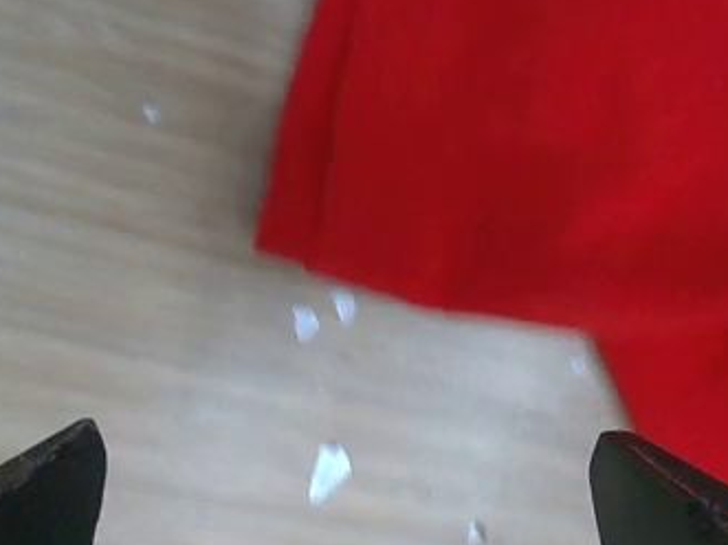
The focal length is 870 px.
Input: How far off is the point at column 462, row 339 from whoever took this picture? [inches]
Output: roughly 8.6 in
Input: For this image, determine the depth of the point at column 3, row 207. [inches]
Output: roughly 7.5 in
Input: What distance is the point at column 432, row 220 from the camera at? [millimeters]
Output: roughly 197 mm
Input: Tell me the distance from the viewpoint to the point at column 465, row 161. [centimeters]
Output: roughly 19.5 cm
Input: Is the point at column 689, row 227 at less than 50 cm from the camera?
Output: yep
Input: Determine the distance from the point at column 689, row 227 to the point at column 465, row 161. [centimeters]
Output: roughly 5.2 cm
